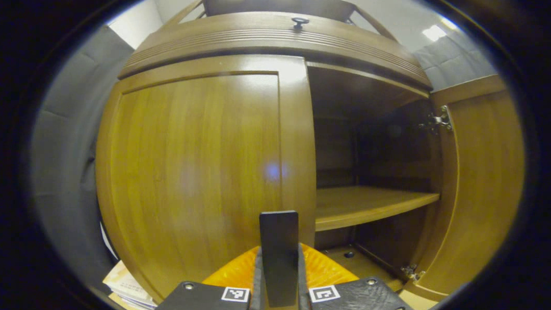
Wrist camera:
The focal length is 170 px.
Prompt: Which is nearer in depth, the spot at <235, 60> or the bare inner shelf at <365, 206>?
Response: the spot at <235, 60>

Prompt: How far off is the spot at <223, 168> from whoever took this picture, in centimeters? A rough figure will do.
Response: approx. 15 cm

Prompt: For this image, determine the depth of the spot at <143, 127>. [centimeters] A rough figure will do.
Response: approx. 14 cm

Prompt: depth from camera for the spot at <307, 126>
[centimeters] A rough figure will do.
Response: approx. 16 cm

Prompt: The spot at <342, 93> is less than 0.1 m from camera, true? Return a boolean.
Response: false

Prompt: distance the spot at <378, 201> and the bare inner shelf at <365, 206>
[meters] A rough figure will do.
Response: approx. 0.05 m

